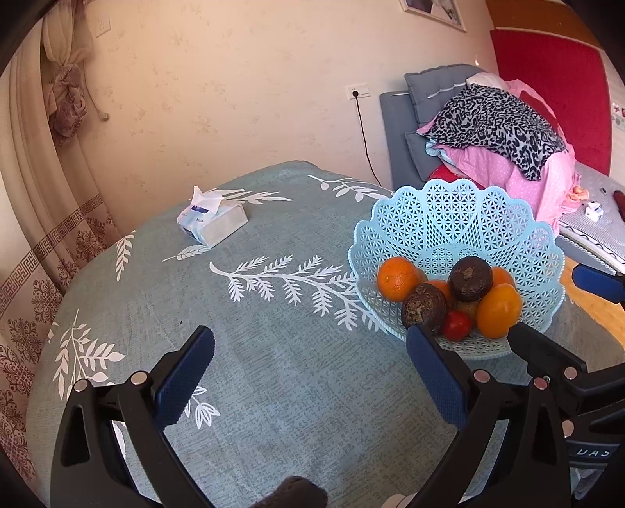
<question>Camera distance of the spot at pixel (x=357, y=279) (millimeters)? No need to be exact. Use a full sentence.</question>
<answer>The distance from the camera to the spot at pixel (x=357, y=279) is 202 mm.</answer>
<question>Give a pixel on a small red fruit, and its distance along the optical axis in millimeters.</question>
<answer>(x=456, y=325), 155 mm</answer>
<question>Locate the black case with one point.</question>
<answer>I don't see the black case anywhere in the frame.</answer>
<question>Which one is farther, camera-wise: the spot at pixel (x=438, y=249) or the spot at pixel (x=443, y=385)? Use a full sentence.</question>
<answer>Given the spot at pixel (x=438, y=249) and the spot at pixel (x=443, y=385), the farther one from the lens is the spot at pixel (x=438, y=249).</answer>
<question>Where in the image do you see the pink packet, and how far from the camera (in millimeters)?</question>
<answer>I don't see the pink packet anywhere in the frame.</answer>
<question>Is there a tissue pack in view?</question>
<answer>Yes</answer>
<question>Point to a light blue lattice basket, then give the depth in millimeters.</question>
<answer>(x=461, y=219), 247 mm</answer>
